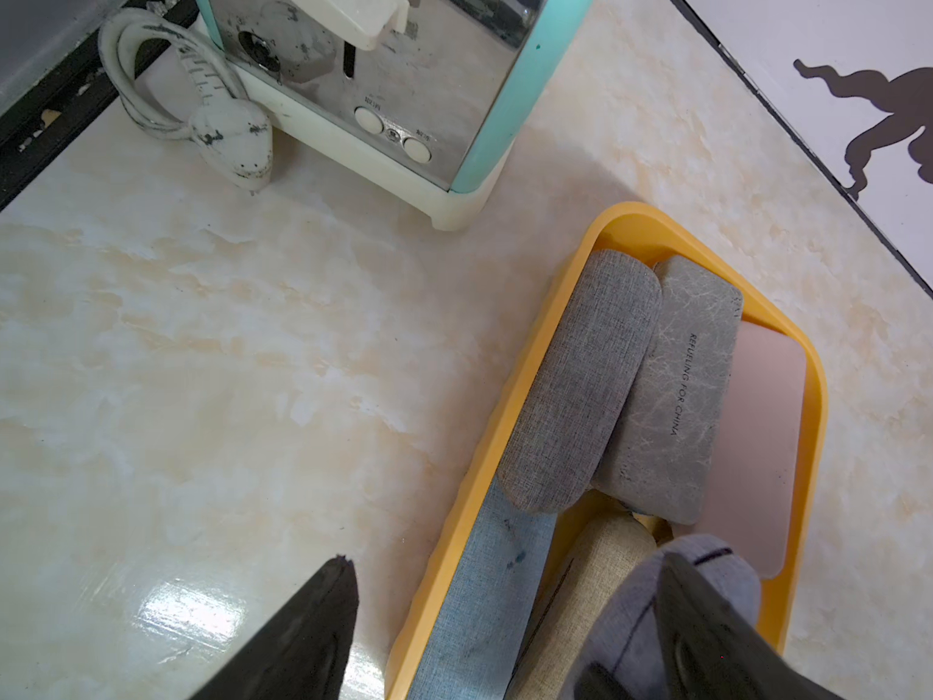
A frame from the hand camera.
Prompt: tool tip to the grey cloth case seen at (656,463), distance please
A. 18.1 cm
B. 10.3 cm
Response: A

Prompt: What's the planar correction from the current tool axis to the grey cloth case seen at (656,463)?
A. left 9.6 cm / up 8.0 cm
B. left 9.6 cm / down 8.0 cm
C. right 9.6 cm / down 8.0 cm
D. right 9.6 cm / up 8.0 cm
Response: C

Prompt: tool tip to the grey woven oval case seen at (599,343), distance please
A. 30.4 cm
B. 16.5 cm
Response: B

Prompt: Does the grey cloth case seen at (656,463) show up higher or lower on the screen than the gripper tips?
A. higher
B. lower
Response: A

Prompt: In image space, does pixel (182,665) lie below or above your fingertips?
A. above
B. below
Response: B

